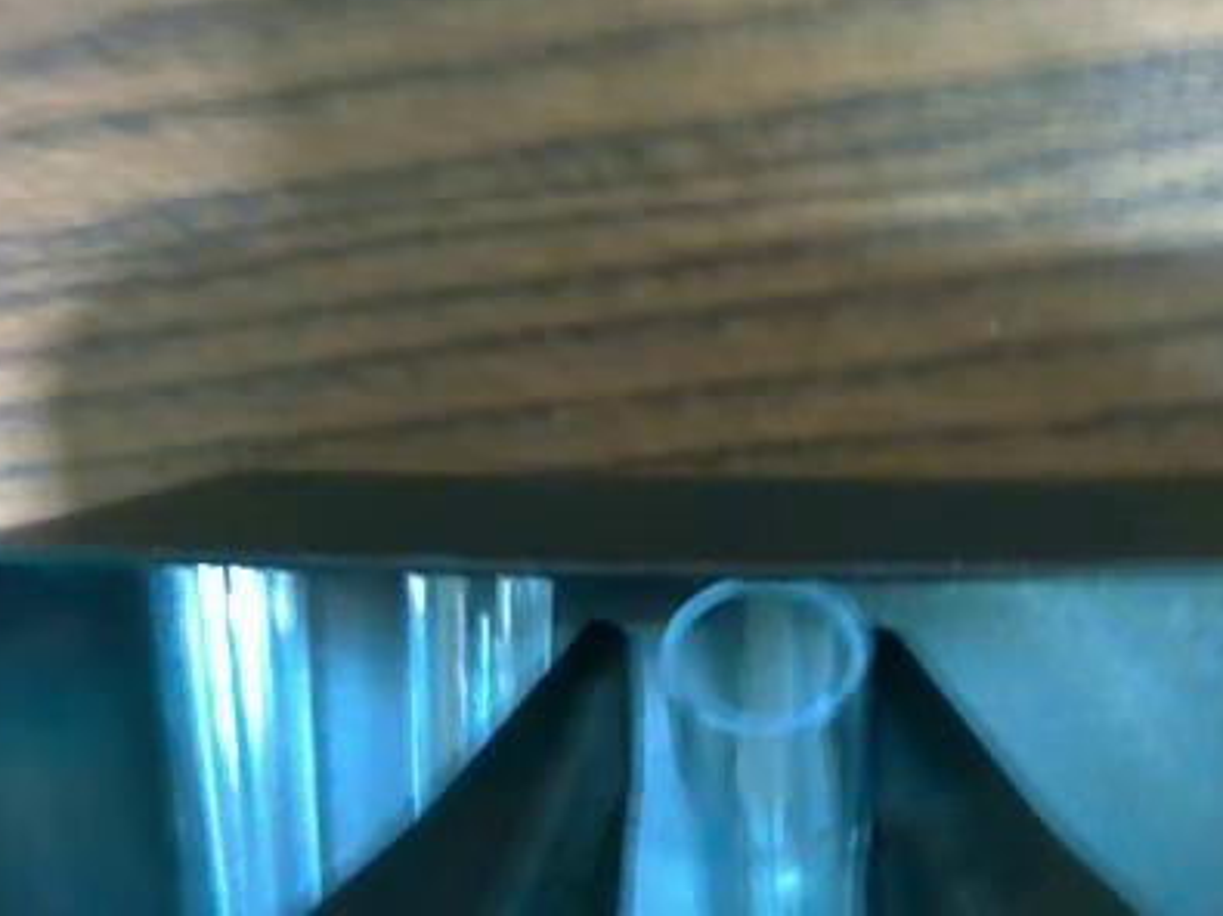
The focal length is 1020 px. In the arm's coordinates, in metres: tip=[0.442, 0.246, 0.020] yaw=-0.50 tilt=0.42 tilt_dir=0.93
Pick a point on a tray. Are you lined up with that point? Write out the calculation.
Tray: at (682, 521)
Spot straight below the gripper: (750, 579)
Offset right in the image ≈ -0.007 m
Offset up in the image ≈ 0.013 m
Image right, in the arm's axes = (cos(yaw), sin(yaw)) = (cos(-0.50), sin(-0.50)) = (0.878, -0.479)
Image up, in the arm's axes = (-sin(yaw), cos(yaw)) = (0.479, 0.878)
Move = offset right * image right + offset up * image up = -0.007 * (0.878, -0.479) + 0.013 * (0.479, 0.878) = (0.000, 0.015) m
Target = tip + move = (0.442, 0.246) + (0.000, 0.015) = (0.442, 0.261) m
Length of the move = sqrt(0.000^2 + 0.015^2) = 0.015 m
Lined up (within 0.02 m)? 0.015 < 0.02, so yes
